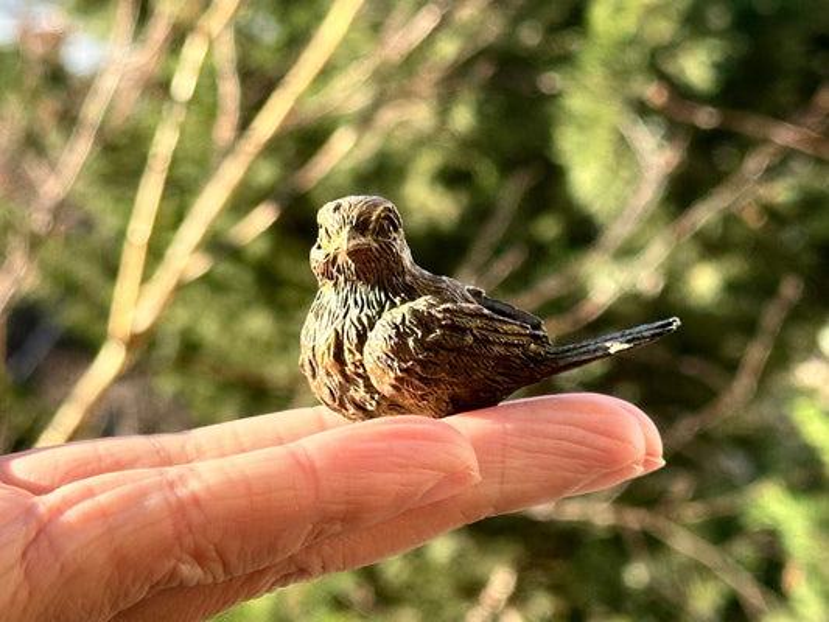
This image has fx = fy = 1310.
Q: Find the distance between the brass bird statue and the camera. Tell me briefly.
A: The brass bird statue sits about 200 mm away.
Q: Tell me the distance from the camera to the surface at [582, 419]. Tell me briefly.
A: 190 mm, roughly.
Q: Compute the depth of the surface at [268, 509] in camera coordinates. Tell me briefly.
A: Close to 163 mm.
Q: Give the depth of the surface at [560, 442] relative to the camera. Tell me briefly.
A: Looks like 188 mm.
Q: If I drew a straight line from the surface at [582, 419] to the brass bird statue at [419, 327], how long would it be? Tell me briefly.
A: Around 29 mm, point to point.
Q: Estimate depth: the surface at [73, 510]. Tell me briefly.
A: Roughly 160 mm.
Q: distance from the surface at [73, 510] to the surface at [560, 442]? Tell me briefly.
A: About 69 mm, straight-line.
